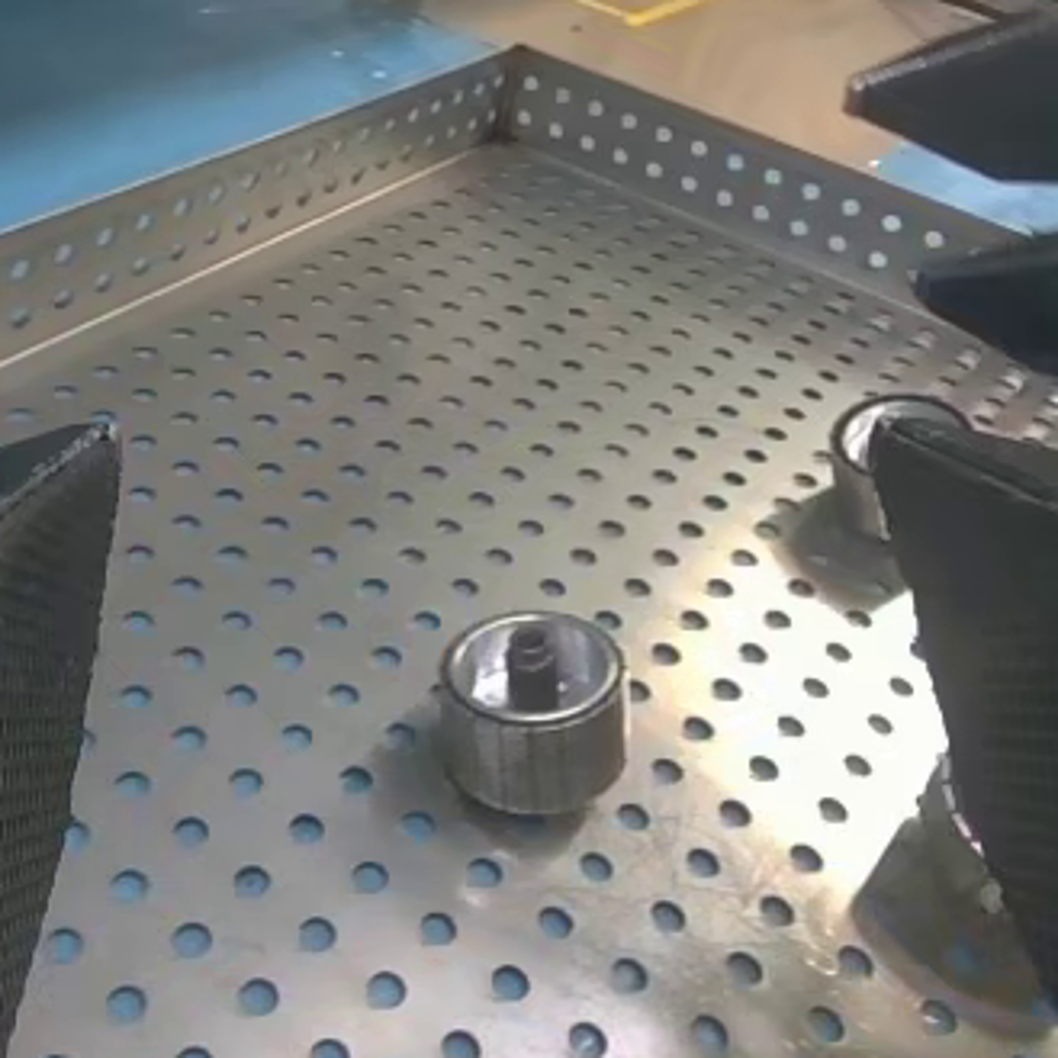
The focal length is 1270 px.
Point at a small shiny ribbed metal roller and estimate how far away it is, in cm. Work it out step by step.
Position in the image: (532, 734)
Endpoints: (532, 612), (532, 815)
Size in the image = 815 - 612 = 203 px
Physical size ≈ 3.8 cm
Depth = focal length × physical size / size in the image = 1270 × 3.8 / 203 = 23.8 cm
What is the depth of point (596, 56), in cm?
61.6
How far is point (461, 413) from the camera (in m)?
0.350
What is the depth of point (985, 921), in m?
0.227
